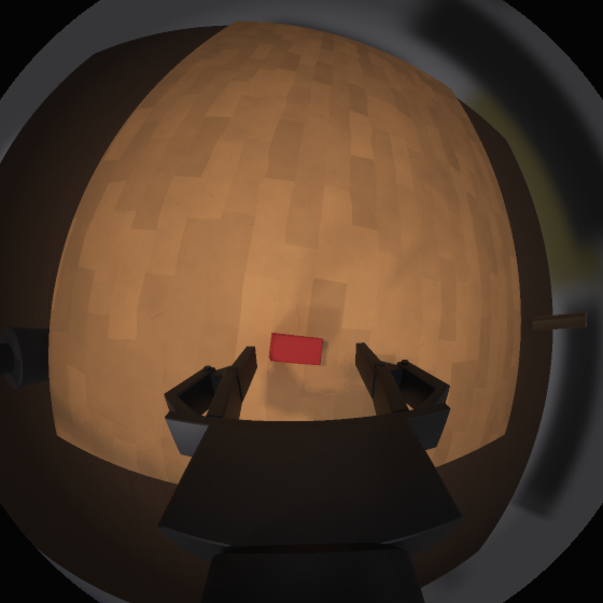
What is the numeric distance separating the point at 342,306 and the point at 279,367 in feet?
0.298

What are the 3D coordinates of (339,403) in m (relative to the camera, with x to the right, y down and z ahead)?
(0.041, 0.109, 0.222)

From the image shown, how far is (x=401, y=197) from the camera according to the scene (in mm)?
273

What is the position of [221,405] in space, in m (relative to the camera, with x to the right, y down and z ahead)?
(-0.034, 0.044, 0.085)

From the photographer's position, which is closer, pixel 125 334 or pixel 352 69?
pixel 125 334

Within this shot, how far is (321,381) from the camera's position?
0.221 metres

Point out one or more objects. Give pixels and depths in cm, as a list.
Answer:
- block (295, 349): 19.3 cm

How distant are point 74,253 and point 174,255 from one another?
15.4 centimetres

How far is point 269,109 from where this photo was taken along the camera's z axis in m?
0.249

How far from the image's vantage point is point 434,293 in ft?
0.869

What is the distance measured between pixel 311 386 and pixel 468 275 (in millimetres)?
293

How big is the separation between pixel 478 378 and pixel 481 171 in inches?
18.41

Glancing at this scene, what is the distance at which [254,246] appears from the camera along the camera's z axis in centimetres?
22.2

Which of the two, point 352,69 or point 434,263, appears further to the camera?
point 352,69

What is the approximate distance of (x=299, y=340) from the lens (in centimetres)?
19.5

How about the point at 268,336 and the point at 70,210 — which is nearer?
the point at 268,336

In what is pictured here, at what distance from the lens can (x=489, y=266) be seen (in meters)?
0.306

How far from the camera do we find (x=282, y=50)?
28.4 centimetres
